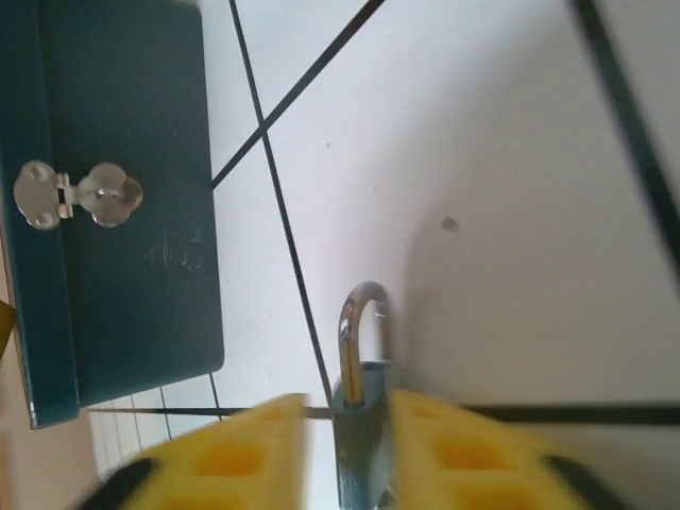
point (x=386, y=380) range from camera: 11.3 cm
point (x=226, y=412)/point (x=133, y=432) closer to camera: point (x=226, y=412)
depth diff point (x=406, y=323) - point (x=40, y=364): -3.6 cm
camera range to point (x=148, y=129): 16.5 cm
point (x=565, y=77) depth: 7.1 cm
